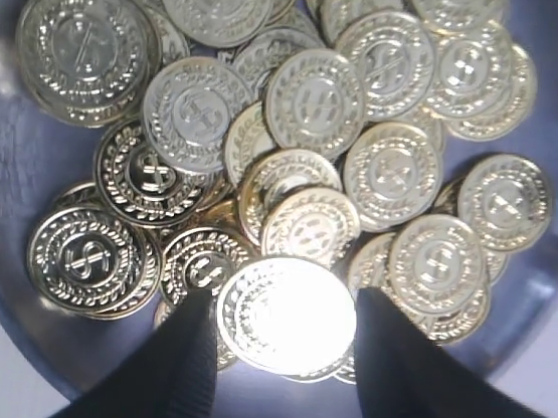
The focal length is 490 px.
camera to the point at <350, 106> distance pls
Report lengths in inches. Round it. It's 6 in away.
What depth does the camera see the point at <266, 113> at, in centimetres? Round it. Maybe 15 cm.
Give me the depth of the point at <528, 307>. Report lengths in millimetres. The point at <528, 307> sits about 180 mm away.
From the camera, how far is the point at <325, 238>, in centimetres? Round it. Maybe 16 cm.
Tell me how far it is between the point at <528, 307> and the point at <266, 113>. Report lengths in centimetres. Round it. My estimate is 12 cm.
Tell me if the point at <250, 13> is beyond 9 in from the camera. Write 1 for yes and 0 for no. 0
